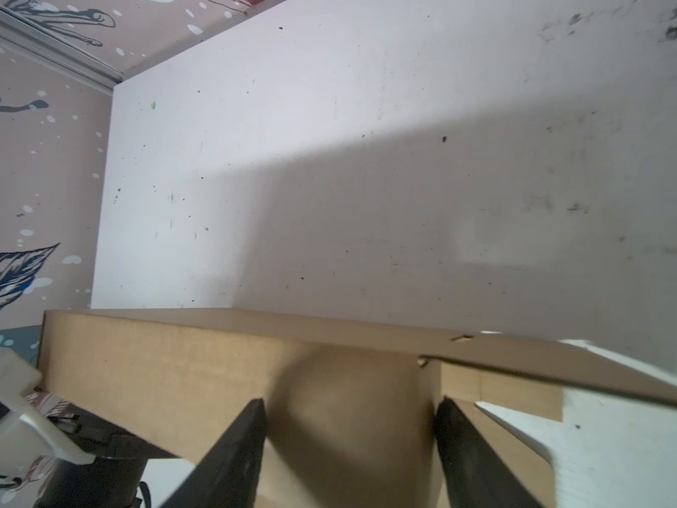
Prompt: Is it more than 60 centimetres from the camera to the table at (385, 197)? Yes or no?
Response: No

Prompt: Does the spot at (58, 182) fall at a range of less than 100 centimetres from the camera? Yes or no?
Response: Yes

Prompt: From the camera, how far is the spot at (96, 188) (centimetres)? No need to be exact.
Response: 61 centimetres

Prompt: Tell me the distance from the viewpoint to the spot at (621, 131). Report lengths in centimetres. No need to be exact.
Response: 17 centimetres

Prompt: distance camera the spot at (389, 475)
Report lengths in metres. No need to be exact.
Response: 0.08 metres

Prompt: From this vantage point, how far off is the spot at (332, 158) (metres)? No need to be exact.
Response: 0.29 metres

